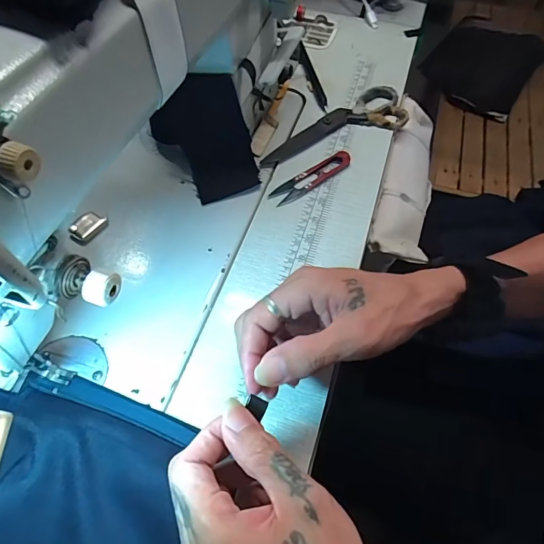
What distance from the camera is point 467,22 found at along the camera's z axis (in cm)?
117.6

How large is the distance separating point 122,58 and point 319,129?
0.29 metres

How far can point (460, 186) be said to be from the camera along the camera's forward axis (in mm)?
888

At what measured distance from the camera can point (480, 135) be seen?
38.53 inches

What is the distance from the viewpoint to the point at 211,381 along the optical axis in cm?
33.2

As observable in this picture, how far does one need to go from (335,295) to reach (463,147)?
869 millimetres

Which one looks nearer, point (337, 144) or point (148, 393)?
point (148, 393)

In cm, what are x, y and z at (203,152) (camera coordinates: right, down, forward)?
(-7.1, -12.7, 42.4)

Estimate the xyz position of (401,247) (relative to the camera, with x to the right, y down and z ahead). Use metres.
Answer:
(0.134, -0.025, 0.414)

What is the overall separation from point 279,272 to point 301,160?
0.15 meters

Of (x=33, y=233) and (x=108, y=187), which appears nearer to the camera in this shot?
(x=33, y=233)

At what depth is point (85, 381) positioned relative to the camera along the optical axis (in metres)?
0.32

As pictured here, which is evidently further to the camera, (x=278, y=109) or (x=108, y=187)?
(x=278, y=109)

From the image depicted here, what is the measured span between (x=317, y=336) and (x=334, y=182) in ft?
0.78

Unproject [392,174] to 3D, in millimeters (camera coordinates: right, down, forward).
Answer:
(139, -112, 460)

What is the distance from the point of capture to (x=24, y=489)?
0.26 meters

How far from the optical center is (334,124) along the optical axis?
46.9 centimetres

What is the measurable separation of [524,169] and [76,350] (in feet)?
3.30

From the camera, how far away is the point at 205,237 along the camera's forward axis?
395mm

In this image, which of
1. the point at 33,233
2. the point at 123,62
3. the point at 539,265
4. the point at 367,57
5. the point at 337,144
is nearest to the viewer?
the point at 33,233

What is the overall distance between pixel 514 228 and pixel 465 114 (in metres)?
0.57

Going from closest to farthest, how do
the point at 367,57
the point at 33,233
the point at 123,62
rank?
the point at 33,233, the point at 123,62, the point at 367,57

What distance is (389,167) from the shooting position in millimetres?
463
